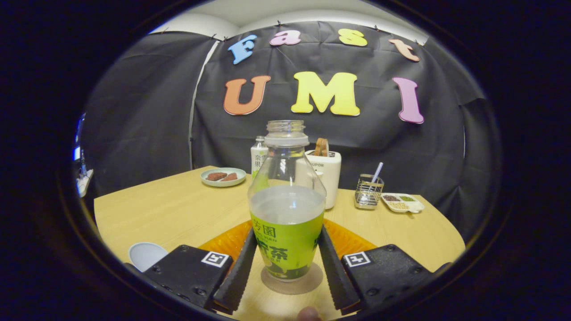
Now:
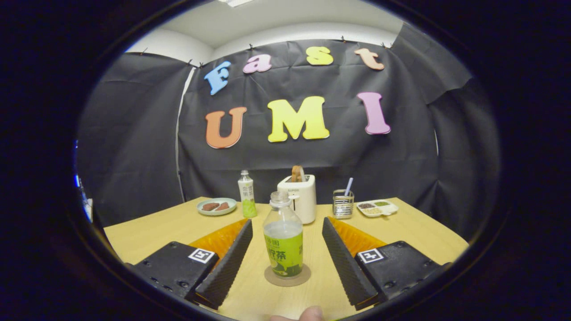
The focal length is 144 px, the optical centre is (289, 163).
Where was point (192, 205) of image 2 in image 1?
[197, 173]
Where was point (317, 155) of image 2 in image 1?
[344, 133]
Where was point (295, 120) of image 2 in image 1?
[323, 92]
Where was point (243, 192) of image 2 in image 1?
[255, 161]
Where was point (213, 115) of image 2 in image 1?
[233, 82]
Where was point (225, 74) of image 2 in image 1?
[251, 45]
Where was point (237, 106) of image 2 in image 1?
[261, 75]
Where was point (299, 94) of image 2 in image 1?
[329, 69]
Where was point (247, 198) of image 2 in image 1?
[259, 169]
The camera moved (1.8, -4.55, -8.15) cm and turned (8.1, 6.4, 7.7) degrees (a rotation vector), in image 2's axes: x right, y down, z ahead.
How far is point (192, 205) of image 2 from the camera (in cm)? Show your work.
Same point in image 1: (197, 173)
Lens distortion: too large to triangulate
Estimated depth ~ 60.2 cm
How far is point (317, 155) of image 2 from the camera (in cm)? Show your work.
Same point in image 1: (344, 133)
Lens distortion: too large to triangulate
Estimated depth ~ 68.8 cm
